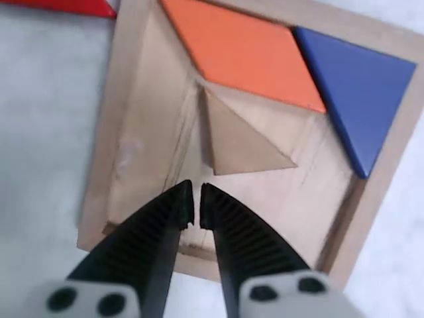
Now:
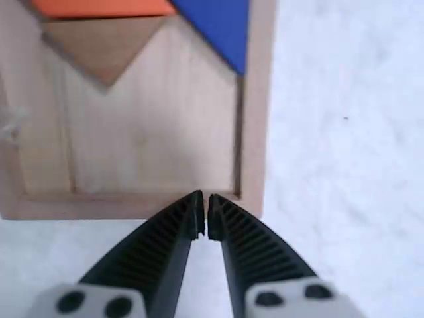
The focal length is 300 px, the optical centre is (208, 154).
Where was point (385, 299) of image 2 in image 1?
out of view
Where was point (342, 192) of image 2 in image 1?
[419, 307]
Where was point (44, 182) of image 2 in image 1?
hidden
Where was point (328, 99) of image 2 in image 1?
out of view
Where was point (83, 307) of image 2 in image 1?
on the gripper
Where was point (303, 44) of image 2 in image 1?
out of view
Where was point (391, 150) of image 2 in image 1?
out of view
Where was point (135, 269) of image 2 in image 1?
on the gripper
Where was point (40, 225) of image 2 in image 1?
hidden
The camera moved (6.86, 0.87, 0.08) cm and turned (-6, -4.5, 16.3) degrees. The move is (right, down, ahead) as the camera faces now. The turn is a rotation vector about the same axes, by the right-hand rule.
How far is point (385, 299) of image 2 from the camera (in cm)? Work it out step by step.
In image 1: out of view, so can't triangulate
Estimated depth ≈ 16.5 cm
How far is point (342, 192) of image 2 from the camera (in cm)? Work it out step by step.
In image 1: (419, 307)
Lens distortion: small
With the camera's turn undone = (419, 307) rotated by (6, 4.5, -16.3) degrees = (479, 209)
Shift in x = 479 - 342 = 137 px
Pixels from centre = 479 - 208 = 271 px
Depth = (focal length · move right - pixels from centre · move ahead) / shift = (300 · 6.86 - 271 · 0.08) / 137 = (2058 - 21.68) / 137 = 2036.32 / 137 = 14.9 cm
